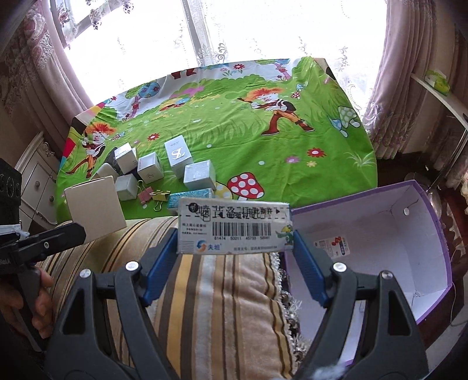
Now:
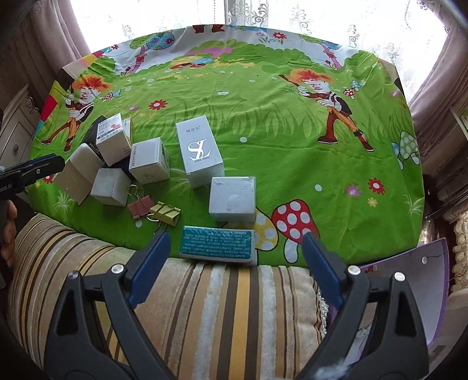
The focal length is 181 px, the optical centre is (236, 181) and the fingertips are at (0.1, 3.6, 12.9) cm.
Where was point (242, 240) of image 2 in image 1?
[203, 194]
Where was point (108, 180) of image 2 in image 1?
[124, 182]
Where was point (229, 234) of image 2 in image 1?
[196, 192]
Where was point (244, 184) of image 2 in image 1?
[203, 164]
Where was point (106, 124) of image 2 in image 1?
[119, 149]
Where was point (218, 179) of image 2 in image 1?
[189, 165]
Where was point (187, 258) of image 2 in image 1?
[171, 211]
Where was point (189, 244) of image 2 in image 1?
[172, 202]
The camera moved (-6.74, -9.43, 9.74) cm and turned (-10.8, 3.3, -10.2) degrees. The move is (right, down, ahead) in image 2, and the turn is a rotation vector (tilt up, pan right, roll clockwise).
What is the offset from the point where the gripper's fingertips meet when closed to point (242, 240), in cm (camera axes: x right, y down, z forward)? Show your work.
Same point in image 1: (203, 194)
Lens distortion: small
Without the rotation = (203, 194) rotated by (10.8, -3.3, 10.2) degrees = (193, 153)
Shift in y = 153 − 240 = -87 px
Pixels from centre = 153 − 181 = -28 px
Depth = (focal length × move down − pixels from centre × move ahead) / shift = (181 × (-9.43) − (-28) × 9.74) / (-87) = (-1706.83 − (-272.72)) / (-87) = -1434.11 / (-87) = 16.5 cm
Right of the camera ≈ 0.5 cm
Down from the camera ≈ 5.6 cm
From the fingertips = (right, down, depth) − fingertips = (0.5, 5.6, 16.5) − (0.1, 3.6, 12.9) = (0.4, 2.0, 3.6) cm
Is that point where the fingertips would close? no
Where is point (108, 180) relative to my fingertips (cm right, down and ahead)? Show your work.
Same point in image 1: (124, 182)
Lens distortion: too large to triangulate
Depth by eye ≈ 18.3 cm
Right of the camera ≈ -16.0 cm
Down from the camera ≈ -0.1 cm
From the fingertips = (right, down, depth) − fingertips = (-16.0, -0.1, 18.3) − (0.1, 3.6, 12.9) = (-16.1, -3.7, 5.4) cm
Is that point where the fingertips would close? no
